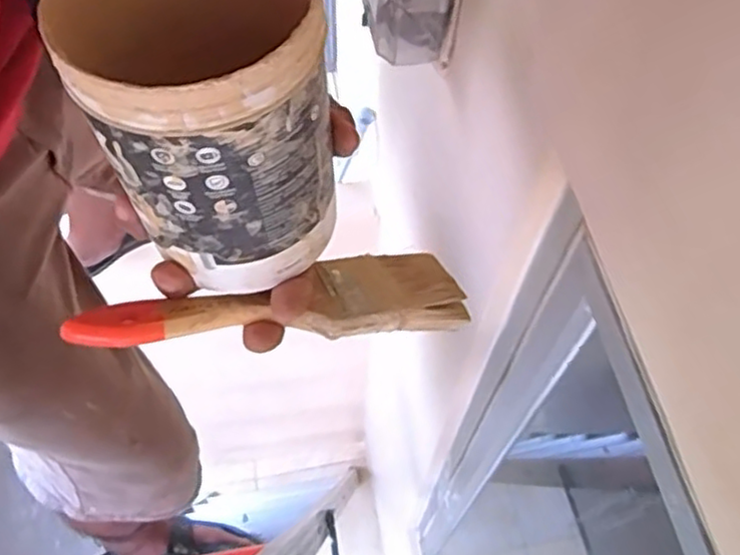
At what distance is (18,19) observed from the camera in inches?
19.11

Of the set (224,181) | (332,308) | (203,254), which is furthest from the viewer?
(332,308)

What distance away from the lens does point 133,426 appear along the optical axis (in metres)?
0.578

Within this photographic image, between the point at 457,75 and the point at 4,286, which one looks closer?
the point at 4,286

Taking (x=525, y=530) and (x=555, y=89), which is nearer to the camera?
(x=555, y=89)

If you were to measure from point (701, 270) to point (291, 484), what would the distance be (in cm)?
226.2

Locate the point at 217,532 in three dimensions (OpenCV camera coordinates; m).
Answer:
(-0.223, 0.372, 1.009)

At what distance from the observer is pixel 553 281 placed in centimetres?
53.8

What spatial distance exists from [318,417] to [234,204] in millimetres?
1878

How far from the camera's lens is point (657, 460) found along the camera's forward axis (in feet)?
1.380

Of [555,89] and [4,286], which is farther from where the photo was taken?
[4,286]

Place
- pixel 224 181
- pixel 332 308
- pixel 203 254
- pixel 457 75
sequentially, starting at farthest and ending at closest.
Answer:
pixel 457 75 → pixel 332 308 → pixel 203 254 → pixel 224 181

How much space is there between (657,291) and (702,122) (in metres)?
0.086

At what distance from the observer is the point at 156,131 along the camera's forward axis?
0.253 m

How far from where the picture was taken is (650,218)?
1.142 ft

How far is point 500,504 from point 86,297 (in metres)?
1.942

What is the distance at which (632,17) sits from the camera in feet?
1.133

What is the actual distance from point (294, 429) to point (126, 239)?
1117 mm

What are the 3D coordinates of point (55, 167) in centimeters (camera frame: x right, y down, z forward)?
(-25.9, -9.1, 57.1)

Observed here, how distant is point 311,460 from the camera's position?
7.970ft

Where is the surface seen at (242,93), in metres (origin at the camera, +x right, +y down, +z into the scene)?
(-0.045, -0.065, 0.245)

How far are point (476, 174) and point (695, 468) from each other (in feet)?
1.228

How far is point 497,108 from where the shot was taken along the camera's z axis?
56.7 centimetres
